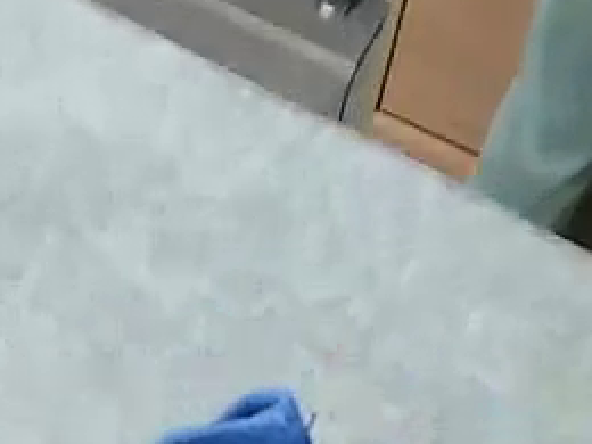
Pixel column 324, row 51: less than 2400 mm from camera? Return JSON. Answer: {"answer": true}
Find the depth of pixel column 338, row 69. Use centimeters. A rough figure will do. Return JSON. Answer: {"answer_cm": 166}
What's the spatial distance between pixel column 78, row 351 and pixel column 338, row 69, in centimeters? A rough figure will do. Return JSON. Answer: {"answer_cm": 130}
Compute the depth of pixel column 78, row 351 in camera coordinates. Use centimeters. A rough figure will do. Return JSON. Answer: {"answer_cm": 39}
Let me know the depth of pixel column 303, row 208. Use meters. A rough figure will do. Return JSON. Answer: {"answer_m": 0.47}
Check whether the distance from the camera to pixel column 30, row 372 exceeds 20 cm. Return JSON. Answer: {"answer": true}
